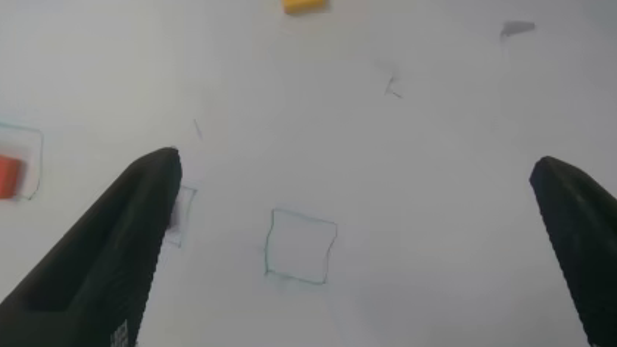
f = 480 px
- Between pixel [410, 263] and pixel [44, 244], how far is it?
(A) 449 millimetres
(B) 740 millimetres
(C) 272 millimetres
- C
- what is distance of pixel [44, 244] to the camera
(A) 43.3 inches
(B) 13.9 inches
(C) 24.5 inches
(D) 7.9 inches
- B
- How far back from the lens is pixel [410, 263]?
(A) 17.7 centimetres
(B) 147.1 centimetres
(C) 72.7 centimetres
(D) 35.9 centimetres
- D
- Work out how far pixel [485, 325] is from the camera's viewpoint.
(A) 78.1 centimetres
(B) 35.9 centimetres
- B
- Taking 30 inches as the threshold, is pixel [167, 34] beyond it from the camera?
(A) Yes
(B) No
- B
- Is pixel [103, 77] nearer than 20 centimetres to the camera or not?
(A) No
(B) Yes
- A
